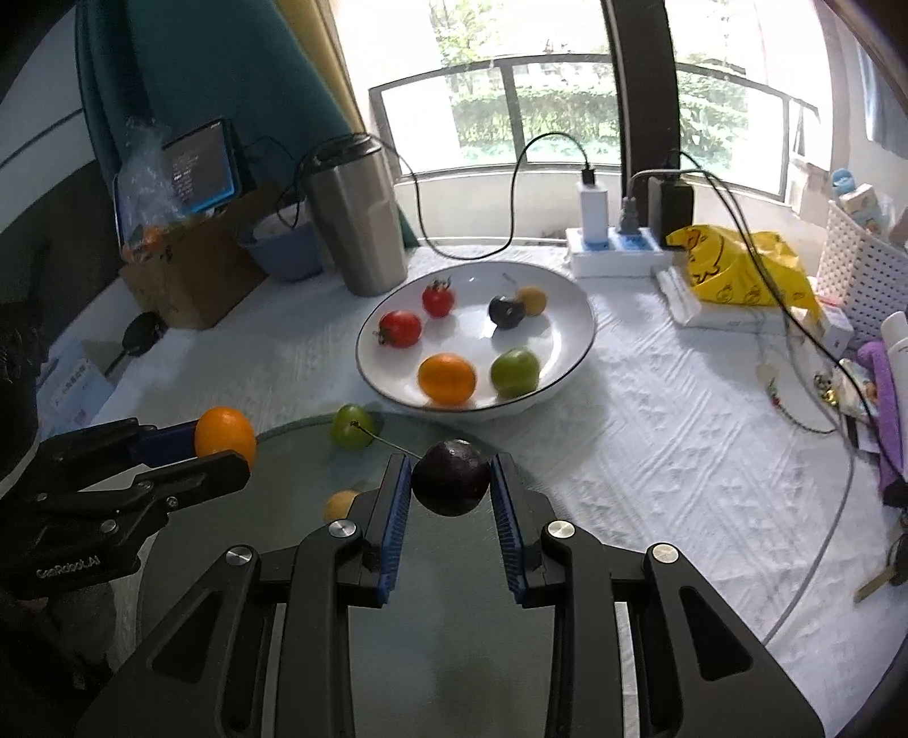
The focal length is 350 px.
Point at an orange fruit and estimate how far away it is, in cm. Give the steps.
Pixel: (446, 377)
Edges: (425, 359), (468, 397)
Size in pixels = sqrt((468 - 425)^2 + (397 - 359)^2) = 57 px
Real size: about 3.6 cm
Distance = focal length * real size / size in pixels = 350 * 3.6 / 57 = 22.1 cm
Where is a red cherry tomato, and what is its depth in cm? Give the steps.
Pixel: (398, 326)
Edges: (380, 323), (420, 334)
Size in pixels = sqrt((420 - 380)^2 + (334 - 323)^2) = 41 px
Real size: about 3.3 cm
Distance = focal length * real size / size in pixels = 350 * 3.3 / 41 = 28.2 cm
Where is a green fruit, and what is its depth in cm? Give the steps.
Pixel: (515, 370)
Edges: (491, 381), (539, 364)
Size in pixels = sqrt((539 - 491)^2 + (381 - 364)^2) = 51 px
Real size: about 3.1 cm
Distance = focal length * real size / size in pixels = 350 * 3.1 / 51 = 21.3 cm
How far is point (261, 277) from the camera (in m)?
0.47
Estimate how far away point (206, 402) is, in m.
0.29
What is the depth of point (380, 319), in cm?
27.4
